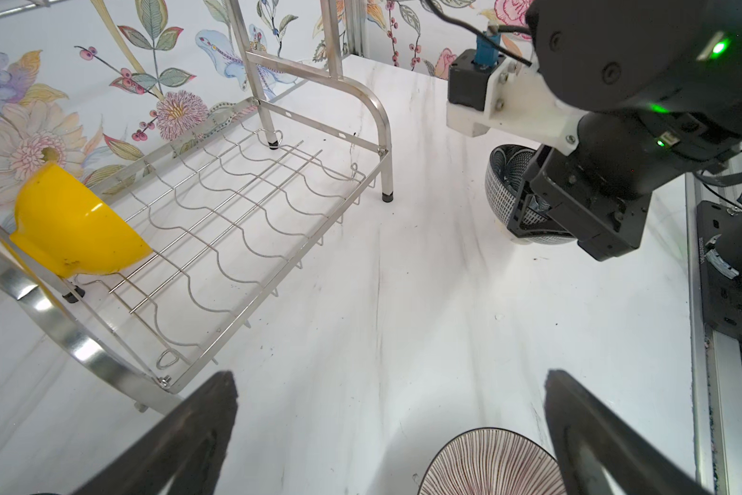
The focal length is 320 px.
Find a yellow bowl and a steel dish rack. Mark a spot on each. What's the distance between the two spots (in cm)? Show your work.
Yellow bowl: at (72, 233), depth: about 26.2 cm
Steel dish rack: at (270, 202), depth: about 46.1 cm
Difference in the image plane: about 9.3 cm
Depth difference = 46.1 - 26.2 = 19.9 cm
Straight-line distance = sqrt(difference in the image plane^2 + depth difference^2) = sqrt(9.3^2 + 19.9^2) = 22.0 cm
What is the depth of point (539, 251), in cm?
40.1
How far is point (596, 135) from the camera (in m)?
0.179
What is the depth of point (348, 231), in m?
0.424
